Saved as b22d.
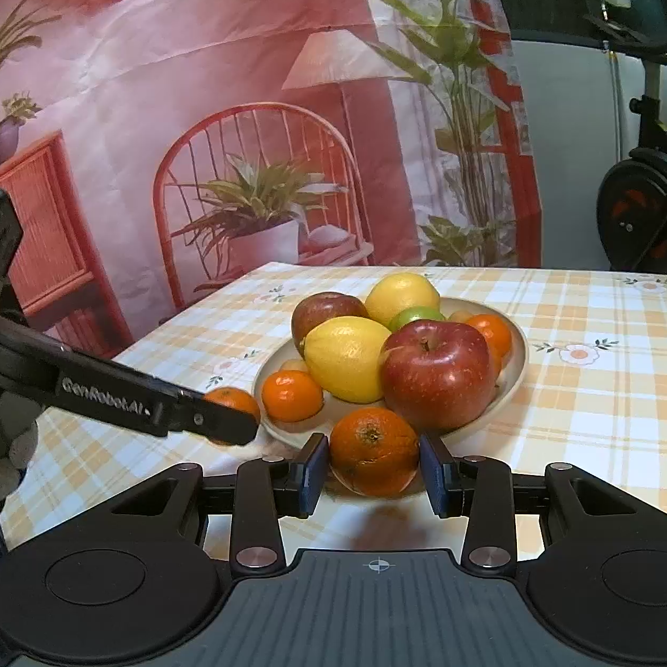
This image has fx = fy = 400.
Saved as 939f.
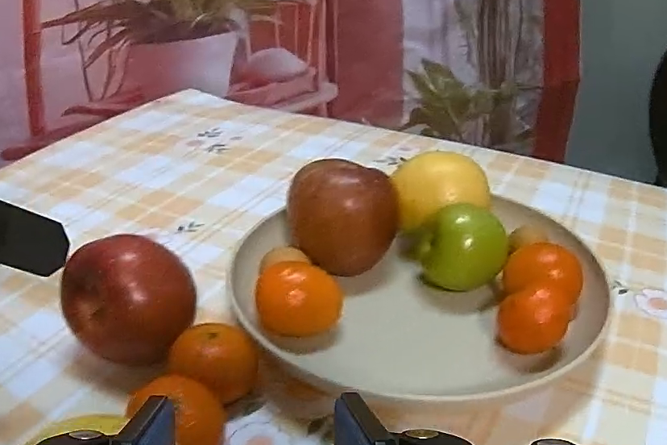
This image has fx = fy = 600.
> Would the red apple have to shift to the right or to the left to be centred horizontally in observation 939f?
right
